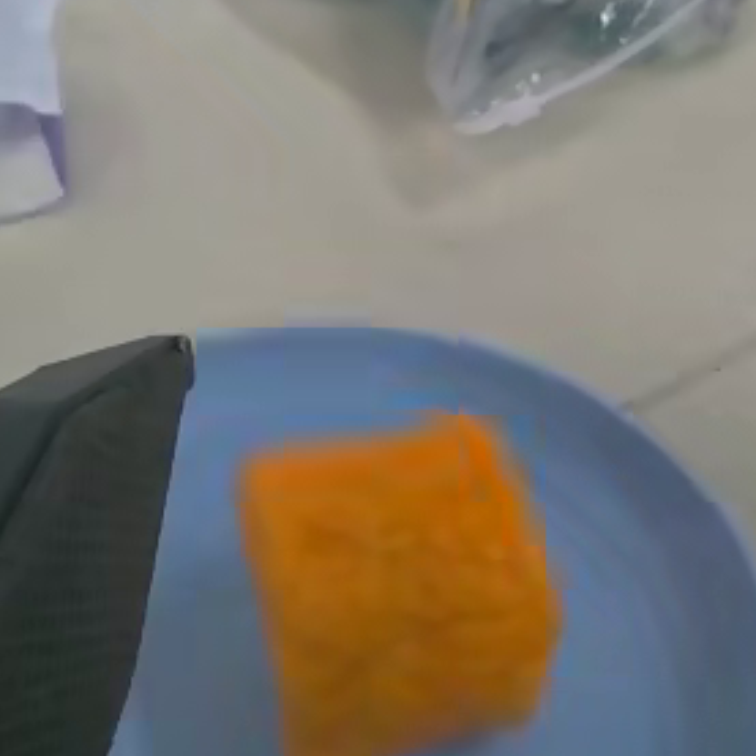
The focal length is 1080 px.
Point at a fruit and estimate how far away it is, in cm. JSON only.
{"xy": [399, 585], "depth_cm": 18.9}
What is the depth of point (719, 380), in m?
0.304
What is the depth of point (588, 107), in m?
0.439
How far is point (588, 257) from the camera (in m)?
0.355
